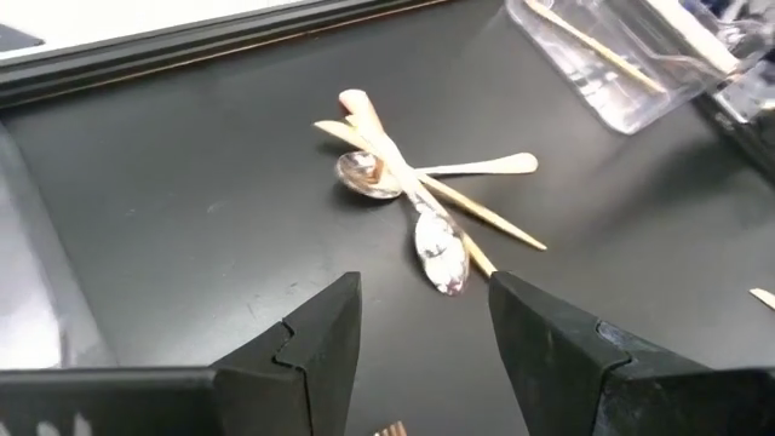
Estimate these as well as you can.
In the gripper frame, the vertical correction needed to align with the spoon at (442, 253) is 72 mm down.
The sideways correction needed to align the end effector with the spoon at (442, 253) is 29 mm right.
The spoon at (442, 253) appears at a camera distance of 305 mm.
